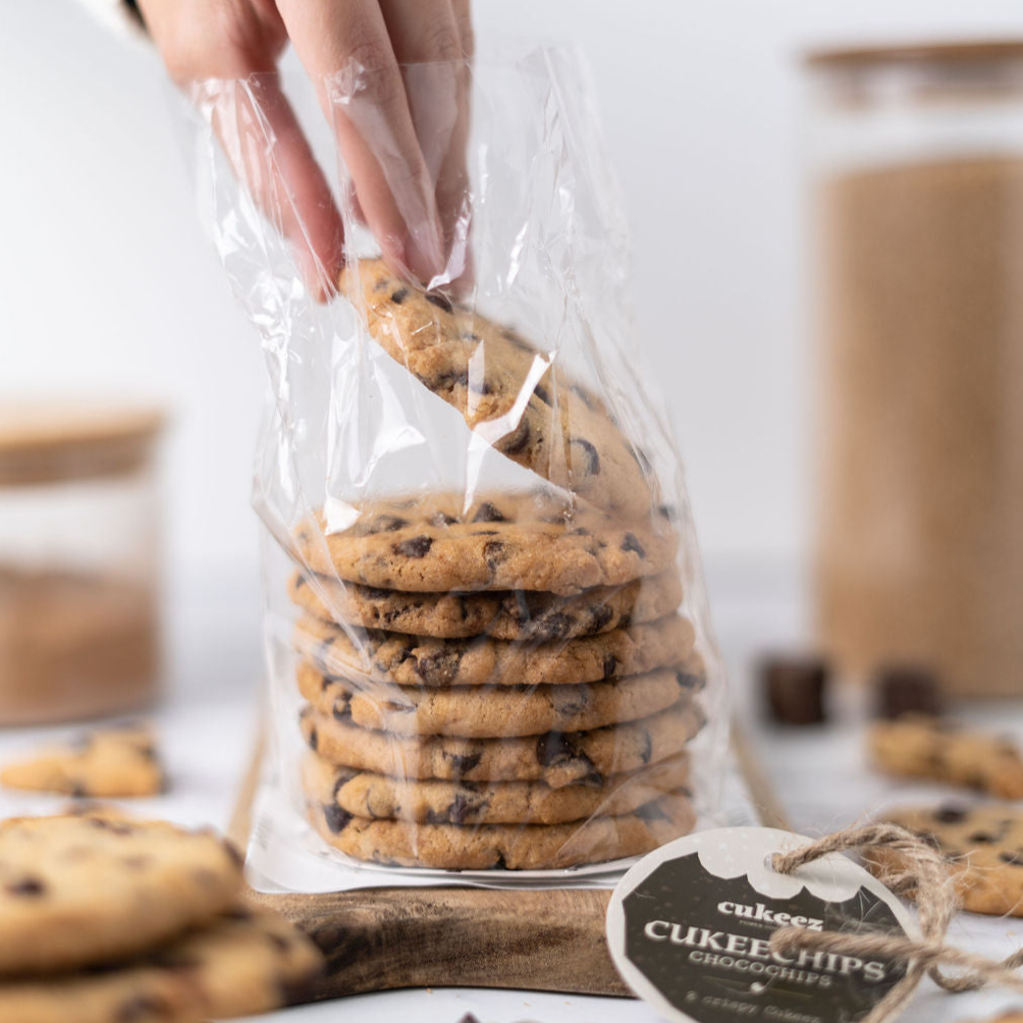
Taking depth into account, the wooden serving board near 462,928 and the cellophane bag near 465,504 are 8.8 cm apart.
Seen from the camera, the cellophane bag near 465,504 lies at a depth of 39.4 cm.
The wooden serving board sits 37.6 cm from the camera.
